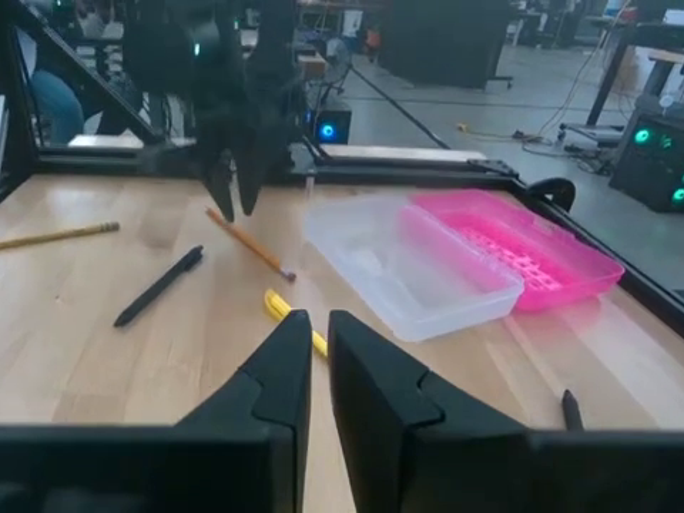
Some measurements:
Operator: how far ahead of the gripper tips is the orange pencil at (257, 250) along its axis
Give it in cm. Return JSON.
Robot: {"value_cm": 37.4}
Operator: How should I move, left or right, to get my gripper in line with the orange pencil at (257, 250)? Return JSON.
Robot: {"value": "left"}
